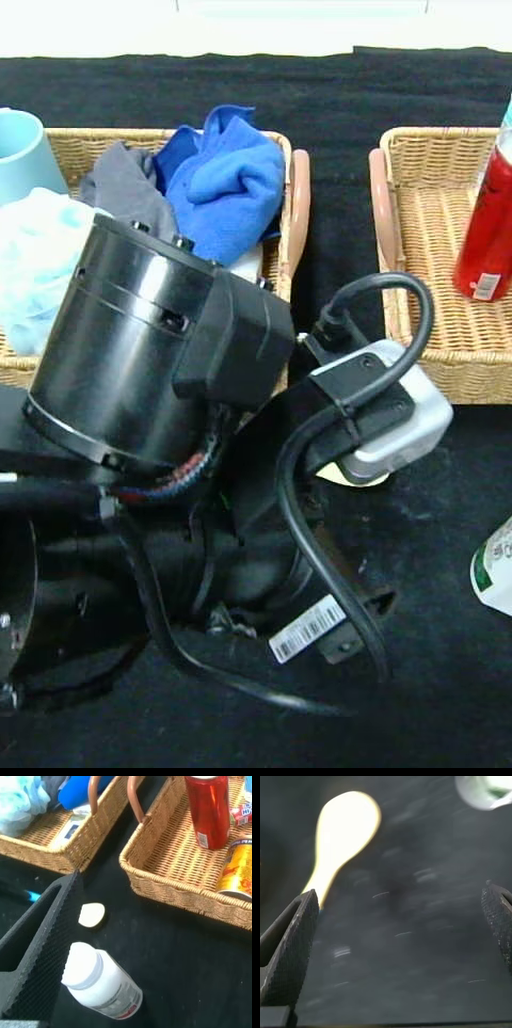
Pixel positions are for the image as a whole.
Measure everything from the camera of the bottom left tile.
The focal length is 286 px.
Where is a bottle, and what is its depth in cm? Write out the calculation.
Position in the image: (101, 982)
Edges: (79, 1002), (118, 964)
Size in pixels = √((118 - 79)² + (1002 - 964)²) = 54 px
True size ≈ 5.0 cm
Depth = focal length × true size / size in pixels = 286 × 5.0 / 54 = 26.5 cm
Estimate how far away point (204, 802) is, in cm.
37.5
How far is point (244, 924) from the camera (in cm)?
38.8
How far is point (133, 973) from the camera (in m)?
0.392
